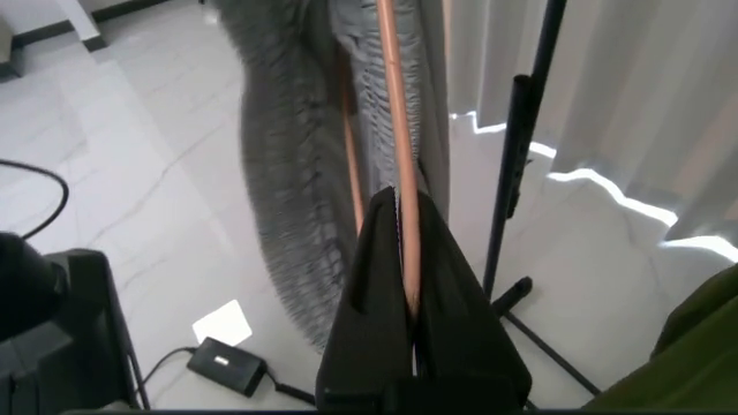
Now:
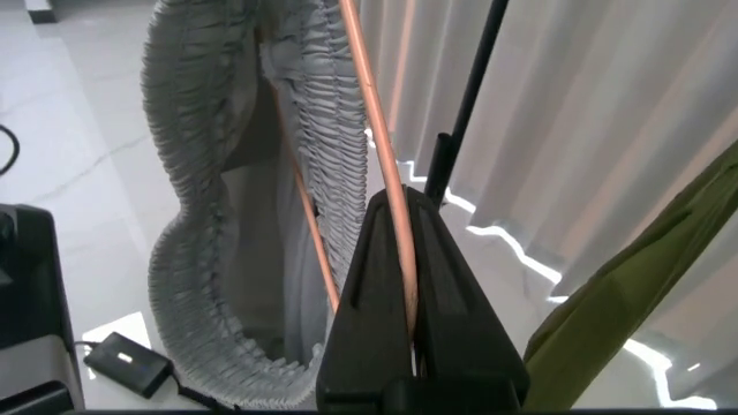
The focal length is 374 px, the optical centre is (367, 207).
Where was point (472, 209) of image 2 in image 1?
[551, 153]
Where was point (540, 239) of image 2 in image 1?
[642, 176]
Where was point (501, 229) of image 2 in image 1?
[589, 171]
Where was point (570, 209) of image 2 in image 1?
[681, 134]
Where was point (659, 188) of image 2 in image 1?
out of view
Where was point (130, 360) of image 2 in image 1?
[227, 362]
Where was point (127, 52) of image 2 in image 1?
[171, 60]
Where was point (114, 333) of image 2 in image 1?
[208, 338]
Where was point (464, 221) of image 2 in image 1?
[543, 169]
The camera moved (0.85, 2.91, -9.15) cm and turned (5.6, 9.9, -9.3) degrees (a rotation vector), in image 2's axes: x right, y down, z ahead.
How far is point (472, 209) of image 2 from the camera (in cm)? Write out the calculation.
In image 1: (551, 153)
Lens distortion: small
Corrected for the turn = (551, 153) rotated by (-5.6, -9.9, 9.3) degrees = (479, 215)
Disparity in x = 479 - 472 = 7 px, too small to triangulate
Depth by eye ≈ 163.3 cm
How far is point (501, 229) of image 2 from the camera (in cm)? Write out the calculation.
In image 1: (589, 171)
Lens distortion: small
Corrected for the turn = (589, 171) rotated by (-5.6, -9.9, 9.3) degrees = (509, 237)
Disparity in x = 509 - 501 = 8 px, too small to triangulate
Depth by eye ≈ 154.5 cm
